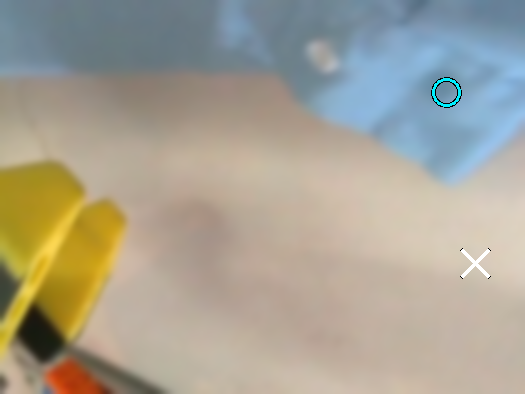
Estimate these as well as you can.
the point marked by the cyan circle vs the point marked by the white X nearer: The point marked by the cyan circle
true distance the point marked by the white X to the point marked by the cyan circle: 2.9 in
